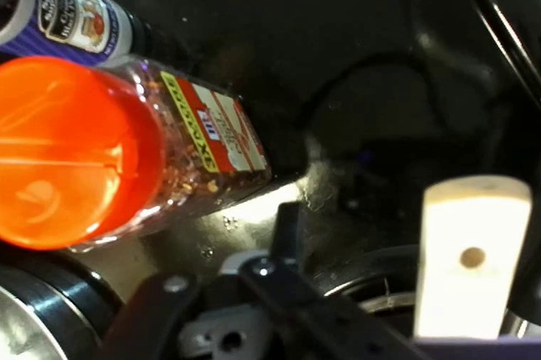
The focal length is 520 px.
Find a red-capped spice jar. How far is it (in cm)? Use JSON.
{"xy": [52, 155], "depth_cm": 14.9}
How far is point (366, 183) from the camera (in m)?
0.294
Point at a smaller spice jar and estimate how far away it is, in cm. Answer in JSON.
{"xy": [67, 20], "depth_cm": 24.2}
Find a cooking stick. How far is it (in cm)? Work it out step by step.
Position in the image: (471, 275)
Edge pixels: (419, 254), (518, 261)
Apparent size = sqrt((518 - 419)^2 + (261 - 254)^2) = 99 px
Physical size: about 2.6 cm
Distance = focal length * physical size / apparent size = 520 * 2.6 / 99 = 13.7 cm
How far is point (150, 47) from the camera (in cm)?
30.4
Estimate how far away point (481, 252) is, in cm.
14.0
